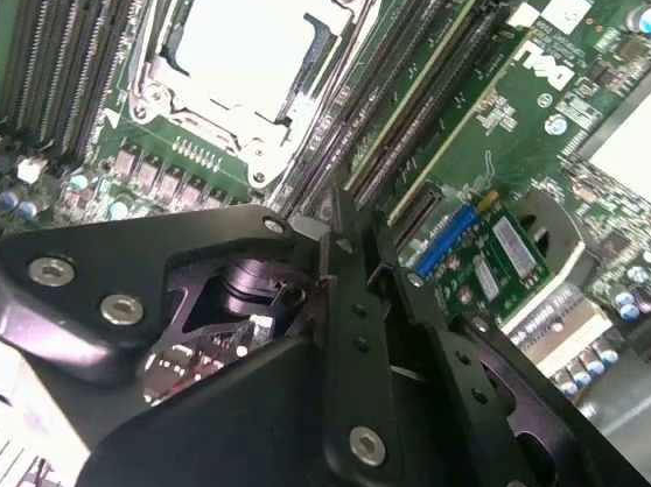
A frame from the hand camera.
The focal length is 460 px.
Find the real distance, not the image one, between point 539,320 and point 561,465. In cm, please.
6.2 cm
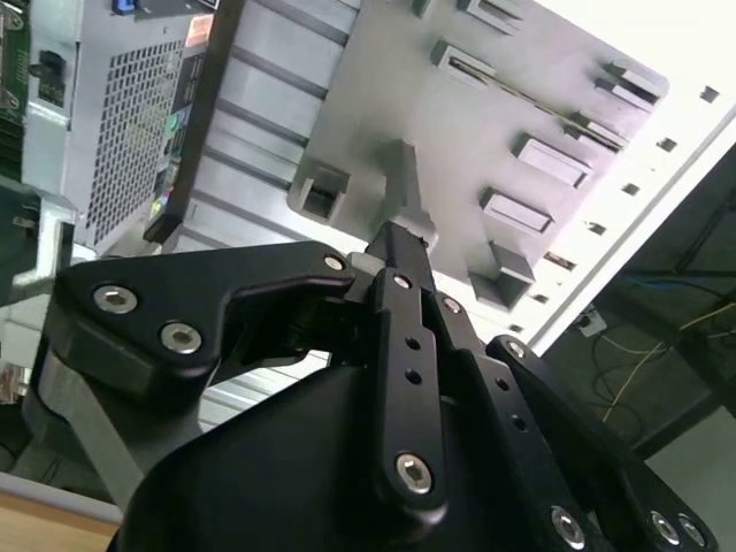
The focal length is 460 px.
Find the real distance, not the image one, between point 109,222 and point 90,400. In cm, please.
22.9 cm
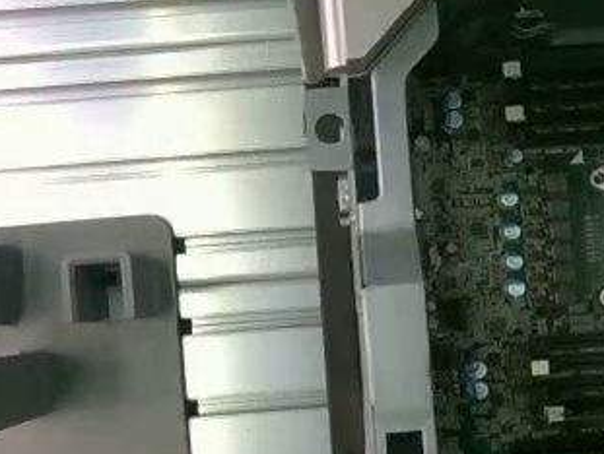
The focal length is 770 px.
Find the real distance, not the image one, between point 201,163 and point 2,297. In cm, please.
11.1 cm
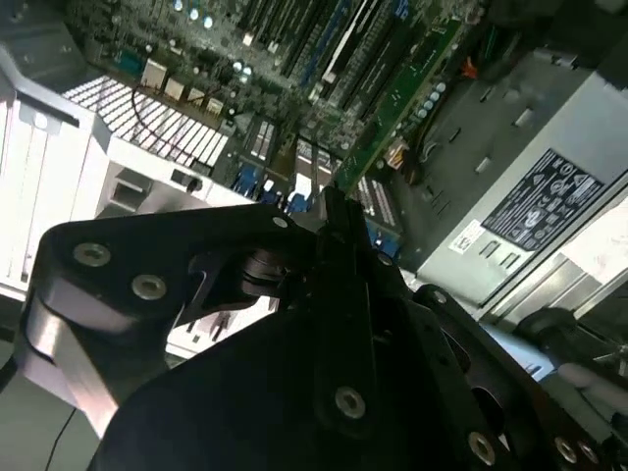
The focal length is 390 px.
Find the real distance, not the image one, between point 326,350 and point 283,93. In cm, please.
32.7 cm
